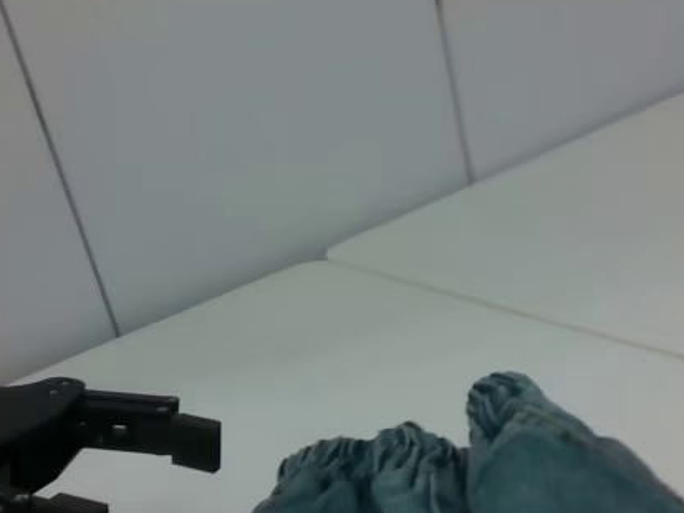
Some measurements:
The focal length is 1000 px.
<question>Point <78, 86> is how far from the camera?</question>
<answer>In this image, the depth of point <78, 86> is roughly 80.1cm.</answer>
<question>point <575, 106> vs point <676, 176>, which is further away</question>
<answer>Depth comparison of point <575, 106> and point <676, 176>: the farther is point <575, 106>.</answer>
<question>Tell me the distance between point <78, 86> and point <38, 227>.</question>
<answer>A string stretched from point <78, 86> to point <38, 227> would measure 11.8cm.</answer>
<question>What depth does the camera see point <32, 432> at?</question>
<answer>The distance from the camera to point <32, 432> is 39.3cm.</answer>
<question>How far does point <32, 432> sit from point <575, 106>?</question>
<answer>The Euclidean distance from point <575, 106> to point <32, 432> measures 79.7cm.</answer>
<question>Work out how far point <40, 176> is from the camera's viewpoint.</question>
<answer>Point <40, 176> sits 79.9cm from the camera.</answer>
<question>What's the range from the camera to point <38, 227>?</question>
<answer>Point <38, 227> lies at roughly 80.7cm from the camera.</answer>
